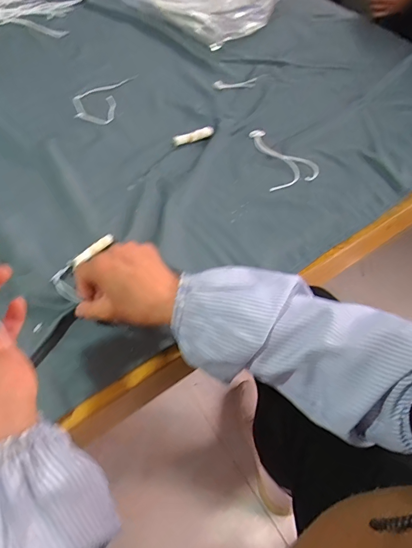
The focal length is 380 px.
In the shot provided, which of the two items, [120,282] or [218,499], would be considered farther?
[218,499]

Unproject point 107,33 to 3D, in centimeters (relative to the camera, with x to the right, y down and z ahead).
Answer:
(-21.8, -53.0, 82.8)

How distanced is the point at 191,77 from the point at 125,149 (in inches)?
9.67

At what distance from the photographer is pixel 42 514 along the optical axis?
0.693ft

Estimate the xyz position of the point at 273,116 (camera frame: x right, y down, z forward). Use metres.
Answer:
(0.122, -0.286, 0.680)

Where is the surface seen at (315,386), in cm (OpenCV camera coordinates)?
(9.7, 10.0, 33.3)

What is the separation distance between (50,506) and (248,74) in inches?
33.37

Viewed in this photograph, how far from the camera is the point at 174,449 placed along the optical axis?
2.763 ft

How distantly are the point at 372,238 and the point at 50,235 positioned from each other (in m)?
0.458

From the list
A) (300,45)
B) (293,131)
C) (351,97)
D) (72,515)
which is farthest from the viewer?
(300,45)

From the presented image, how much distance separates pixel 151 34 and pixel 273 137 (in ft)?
1.348

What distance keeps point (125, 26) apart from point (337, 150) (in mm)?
565

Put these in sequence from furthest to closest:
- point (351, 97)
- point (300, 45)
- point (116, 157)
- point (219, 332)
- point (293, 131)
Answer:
1. point (300, 45)
2. point (351, 97)
3. point (293, 131)
4. point (116, 157)
5. point (219, 332)

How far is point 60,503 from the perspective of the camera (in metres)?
0.219

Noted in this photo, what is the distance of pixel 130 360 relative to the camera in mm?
422

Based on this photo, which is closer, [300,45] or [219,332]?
[219,332]

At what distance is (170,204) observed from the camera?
545mm

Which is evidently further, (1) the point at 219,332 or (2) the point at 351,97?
(2) the point at 351,97

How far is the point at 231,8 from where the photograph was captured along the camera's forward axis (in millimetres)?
960

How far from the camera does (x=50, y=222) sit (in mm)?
517

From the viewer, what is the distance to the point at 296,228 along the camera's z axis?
0.547 metres

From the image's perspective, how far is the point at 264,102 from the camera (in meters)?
0.707

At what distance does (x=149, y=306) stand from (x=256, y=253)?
0.203 metres
